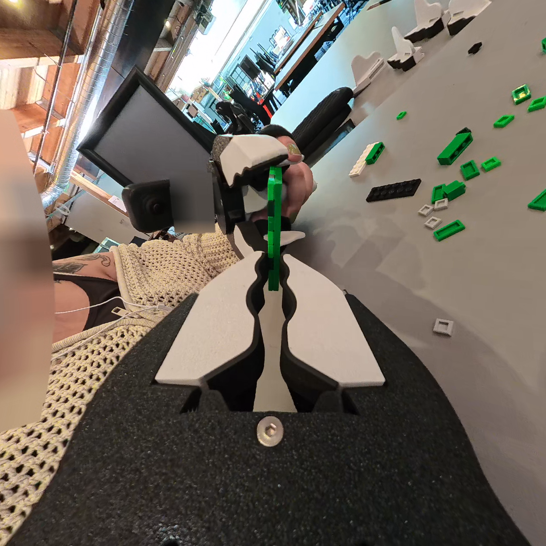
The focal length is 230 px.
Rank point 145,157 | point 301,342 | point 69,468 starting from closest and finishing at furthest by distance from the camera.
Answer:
point 69,468 < point 301,342 < point 145,157

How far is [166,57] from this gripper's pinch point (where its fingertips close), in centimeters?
701.7

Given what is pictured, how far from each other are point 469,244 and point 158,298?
0.326 metres

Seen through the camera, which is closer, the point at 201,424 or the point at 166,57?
the point at 201,424

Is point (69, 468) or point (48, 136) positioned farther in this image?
point (48, 136)

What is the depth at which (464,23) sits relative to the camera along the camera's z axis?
31.8cm

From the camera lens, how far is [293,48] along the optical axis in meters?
2.742

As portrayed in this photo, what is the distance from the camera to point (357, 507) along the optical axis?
4.0 cm

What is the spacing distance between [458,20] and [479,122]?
0.286 m

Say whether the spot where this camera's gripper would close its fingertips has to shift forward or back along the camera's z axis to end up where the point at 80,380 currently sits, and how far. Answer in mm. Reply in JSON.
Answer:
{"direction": "forward", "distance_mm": 64}

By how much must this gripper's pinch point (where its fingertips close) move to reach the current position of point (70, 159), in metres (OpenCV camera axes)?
(-3.839, -2.137, 4.196)

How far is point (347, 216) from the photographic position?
249 millimetres

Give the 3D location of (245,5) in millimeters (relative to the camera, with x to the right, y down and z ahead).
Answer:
(-573, -5520, 4733)

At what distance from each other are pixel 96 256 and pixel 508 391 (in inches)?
18.60

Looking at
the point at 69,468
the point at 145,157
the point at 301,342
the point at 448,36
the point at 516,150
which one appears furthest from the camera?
the point at 145,157

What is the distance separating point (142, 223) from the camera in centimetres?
21.3

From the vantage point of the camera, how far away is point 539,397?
92mm

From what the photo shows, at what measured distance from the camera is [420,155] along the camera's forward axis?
21.7cm

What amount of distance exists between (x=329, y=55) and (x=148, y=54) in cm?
472.2

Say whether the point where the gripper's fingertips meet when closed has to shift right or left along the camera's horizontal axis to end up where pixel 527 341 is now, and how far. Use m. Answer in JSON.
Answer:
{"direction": "right", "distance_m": 0.114}

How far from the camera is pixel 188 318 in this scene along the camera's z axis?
83mm

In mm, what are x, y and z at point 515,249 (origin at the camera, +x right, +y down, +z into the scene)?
(132, -13, 124)

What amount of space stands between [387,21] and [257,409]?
0.980 meters

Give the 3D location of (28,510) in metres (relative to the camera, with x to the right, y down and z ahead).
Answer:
(-0.162, 0.157, 0.152)

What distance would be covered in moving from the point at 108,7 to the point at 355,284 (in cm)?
534.4

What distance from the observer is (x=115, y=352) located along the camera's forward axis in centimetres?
23.2
